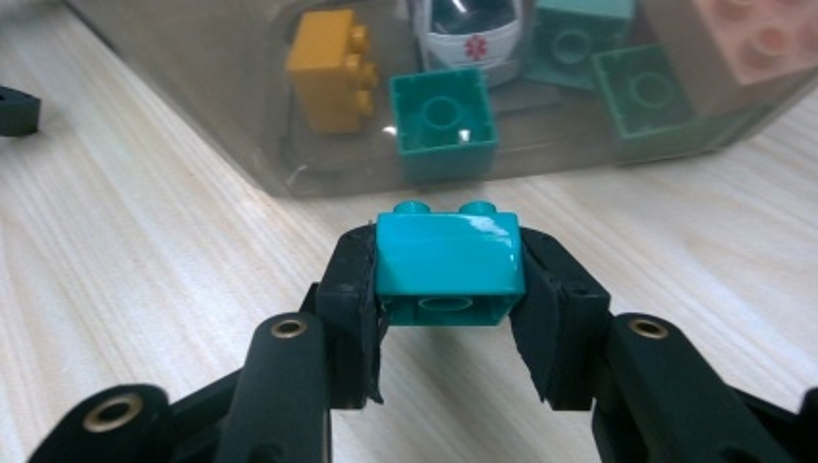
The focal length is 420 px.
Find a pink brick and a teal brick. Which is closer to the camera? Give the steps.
Pink brick: at (745, 39), depth ≈ 11.3 cm
Teal brick: at (448, 257), depth ≈ 8.5 cm
Depths: 8.5 < 11.3
Closer: teal brick
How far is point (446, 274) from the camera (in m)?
0.083
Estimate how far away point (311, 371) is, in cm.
5.9
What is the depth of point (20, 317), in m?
0.148
